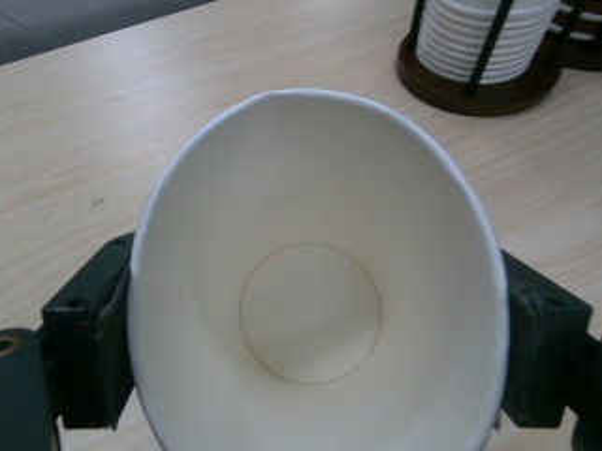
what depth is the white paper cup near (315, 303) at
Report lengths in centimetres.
13.5 cm.
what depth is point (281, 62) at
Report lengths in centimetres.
32.4 cm.
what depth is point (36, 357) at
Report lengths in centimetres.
5.7 cm.
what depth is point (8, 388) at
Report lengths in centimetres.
5.1 cm.
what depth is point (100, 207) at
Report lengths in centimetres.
24.1 cm.
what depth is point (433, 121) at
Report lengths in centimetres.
28.0 cm.
